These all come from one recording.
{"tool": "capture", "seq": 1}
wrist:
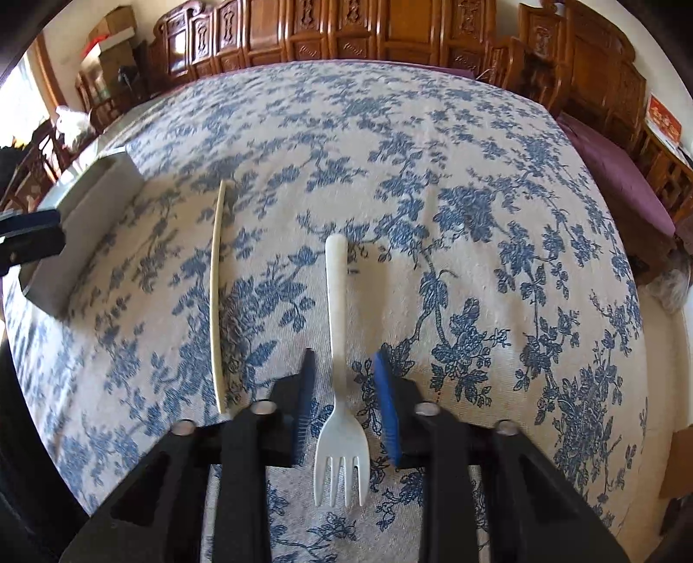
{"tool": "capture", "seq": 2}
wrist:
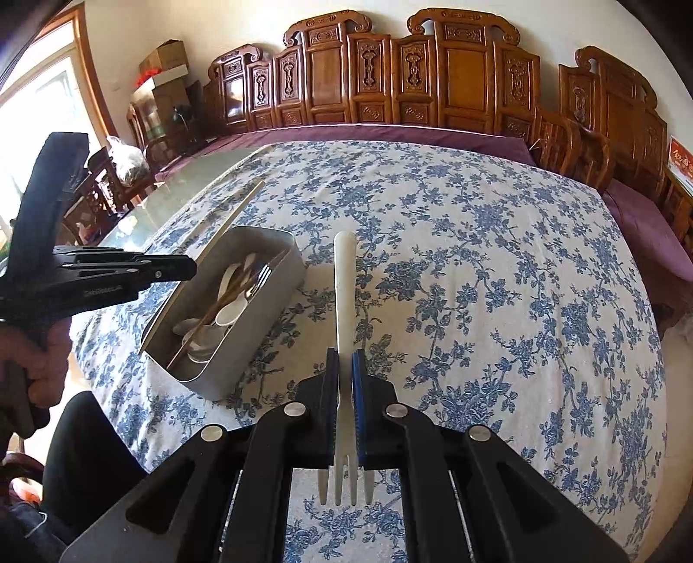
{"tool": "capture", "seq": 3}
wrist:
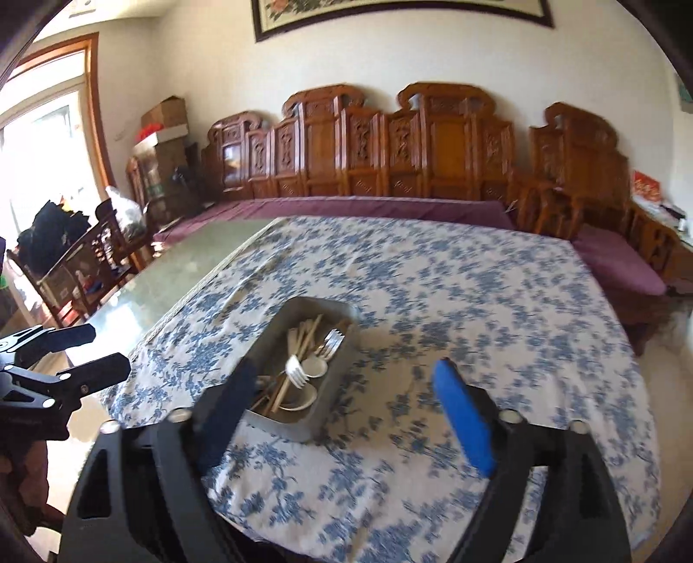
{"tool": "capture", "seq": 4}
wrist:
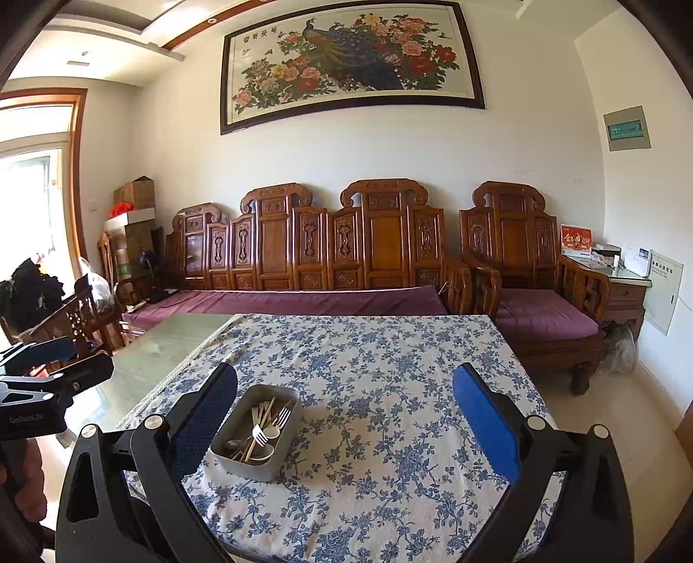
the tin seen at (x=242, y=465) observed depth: 34.2 cm
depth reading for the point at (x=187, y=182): 173.7 cm
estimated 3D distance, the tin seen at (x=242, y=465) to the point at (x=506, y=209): 173.1 cm
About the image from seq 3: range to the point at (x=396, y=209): 116.8 cm
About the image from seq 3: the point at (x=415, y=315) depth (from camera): 44.1 cm
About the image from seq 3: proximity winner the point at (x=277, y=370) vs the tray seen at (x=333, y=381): the tray seen at (x=333, y=381)
